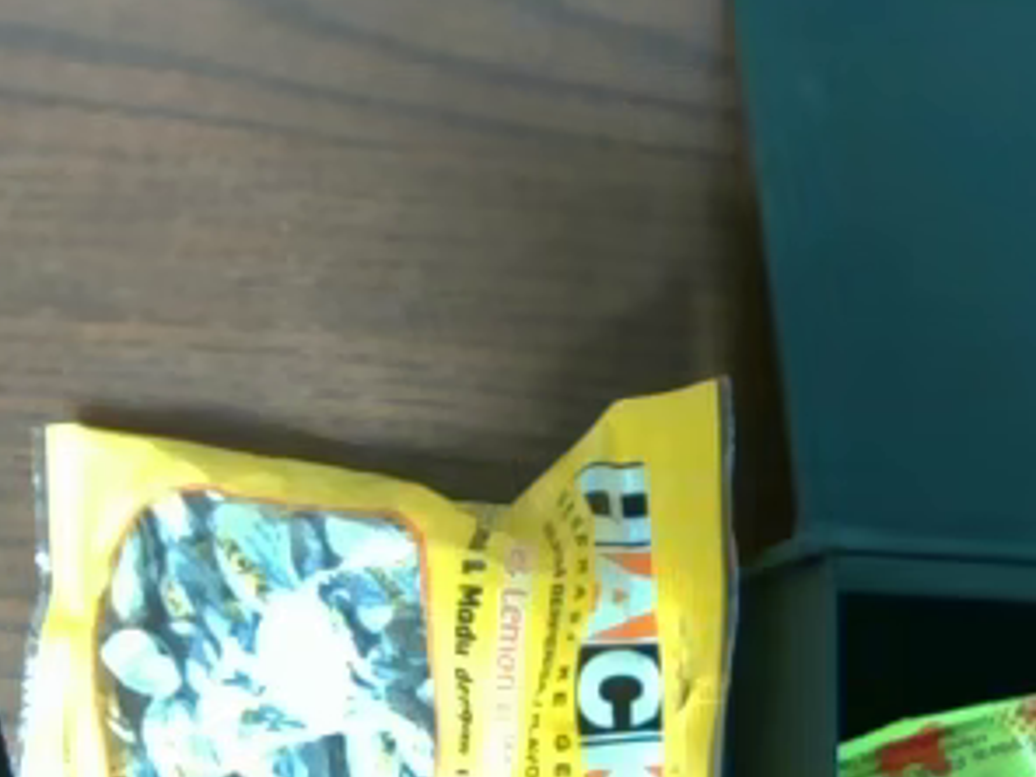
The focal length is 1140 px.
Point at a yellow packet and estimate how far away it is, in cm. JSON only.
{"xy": [376, 687], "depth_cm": 22.7}
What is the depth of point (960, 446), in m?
0.198
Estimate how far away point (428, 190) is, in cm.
29.0
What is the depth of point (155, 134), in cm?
29.4
